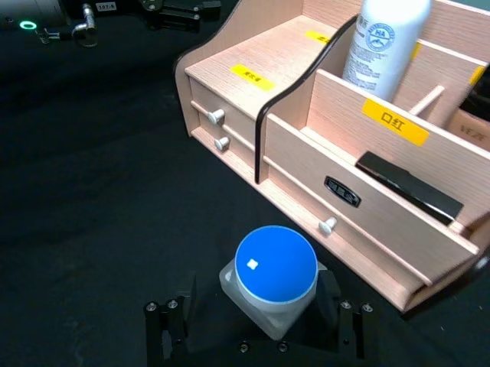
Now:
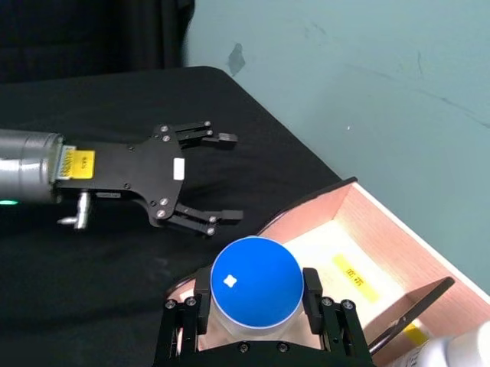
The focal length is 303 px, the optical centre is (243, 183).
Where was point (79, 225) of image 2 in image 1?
[89, 27]
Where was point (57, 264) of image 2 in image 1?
[84, 113]
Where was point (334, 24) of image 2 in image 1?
out of view
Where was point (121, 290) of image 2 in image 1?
[141, 117]
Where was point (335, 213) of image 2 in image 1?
[302, 5]
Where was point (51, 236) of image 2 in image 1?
[72, 98]
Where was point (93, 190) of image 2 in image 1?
[92, 1]
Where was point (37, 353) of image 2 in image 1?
[89, 159]
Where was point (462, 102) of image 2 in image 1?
out of view
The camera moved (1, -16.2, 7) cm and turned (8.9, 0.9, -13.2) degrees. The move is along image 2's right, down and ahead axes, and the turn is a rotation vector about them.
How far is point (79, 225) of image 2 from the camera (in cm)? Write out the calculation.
Same point in image 1: (89, 27)
Lens distortion: small
With the camera's turn undone = (89, 27) rotated by (-8.9, -0.9, 13.2) degrees = (126, 53)
Disparity in y = 53 - 225 = -172 px
Pixels from centre = 53 - 183 = -130 px
Depth = (focal length * move down - pixels from centre * move ahead) / disparity = (303 * (-16.2) - (-130) * 7) / (-172) = (-4908.6 - (-910)) / (-172) = -3998.6 / (-172) = 23.2 cm
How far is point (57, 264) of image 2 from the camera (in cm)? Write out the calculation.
Same point in image 1: (84, 113)
Lens distortion: small
With the camera's turn undone = (84, 113) rotated by (-8.9, -0.9, 13.2) degrees = (98, 127)
Disparity in y = 127 - 264 = -137 px
Pixels from centre = 127 - 183 = -56 px
Depth = (focal length * move down - pixels from centre * move ahead) / disparity = (303 * (-16.2) - (-56) * 7) / (-137) = (-4908.6 - (-392)) / (-137) = -4516.6 / (-137) = 33.0 cm
